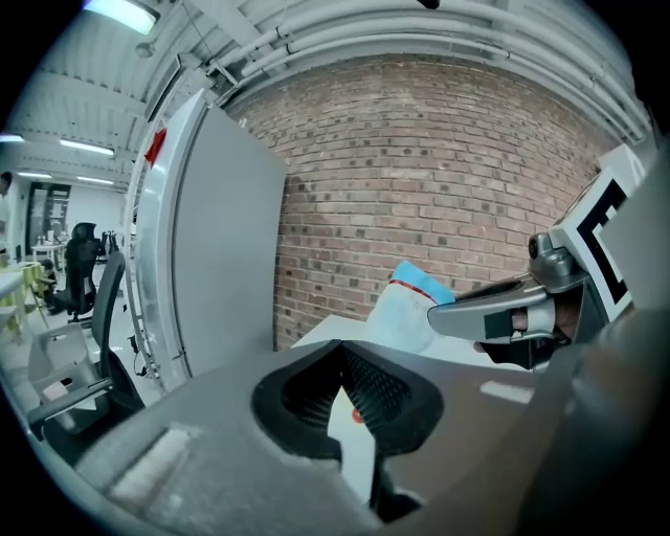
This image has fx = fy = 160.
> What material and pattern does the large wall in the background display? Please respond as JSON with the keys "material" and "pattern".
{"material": "brick", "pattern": "staggered horizontal rows"}
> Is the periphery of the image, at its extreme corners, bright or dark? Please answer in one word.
Dark
> How do the packet near (x=411, y=305) and the spot at (x=208, y=175) compare, which is closer to the camera?
The packet near (x=411, y=305).
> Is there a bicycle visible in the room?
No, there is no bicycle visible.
